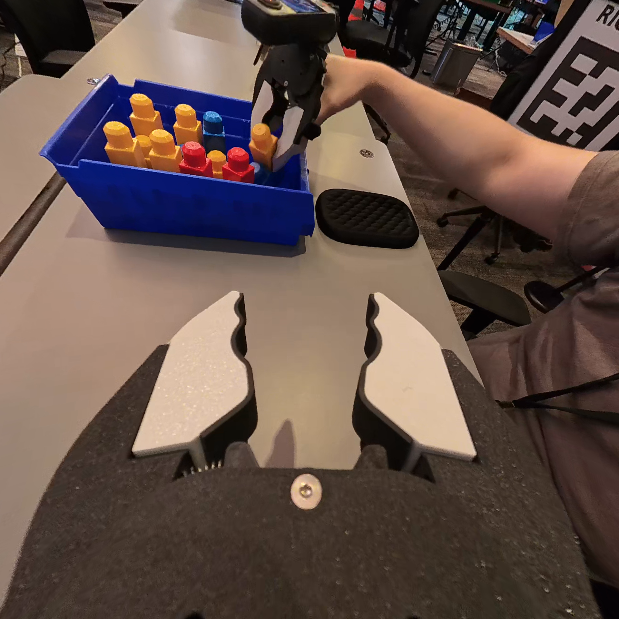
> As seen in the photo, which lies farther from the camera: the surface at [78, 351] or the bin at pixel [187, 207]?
The bin at pixel [187, 207]
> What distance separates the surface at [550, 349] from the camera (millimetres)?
340 mm
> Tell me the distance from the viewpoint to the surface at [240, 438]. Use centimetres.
7.4 cm
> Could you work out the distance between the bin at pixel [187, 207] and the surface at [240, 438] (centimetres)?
32.9 cm
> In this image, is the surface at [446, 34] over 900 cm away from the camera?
Nope
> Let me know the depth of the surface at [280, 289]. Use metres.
0.357 m
